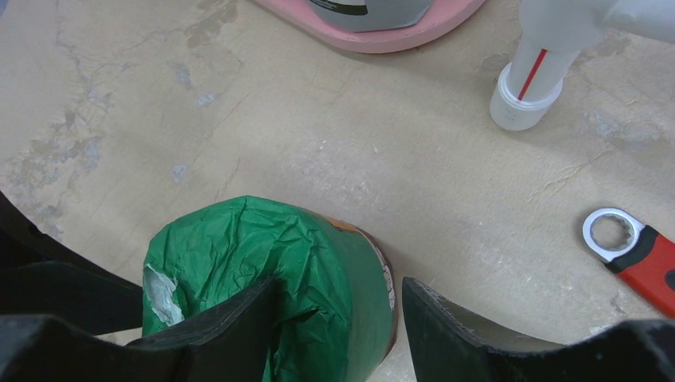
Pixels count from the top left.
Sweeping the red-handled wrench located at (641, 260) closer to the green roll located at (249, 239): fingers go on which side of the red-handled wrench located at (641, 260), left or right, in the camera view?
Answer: Right.
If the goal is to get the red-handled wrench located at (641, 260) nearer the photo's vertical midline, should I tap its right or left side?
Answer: Right.
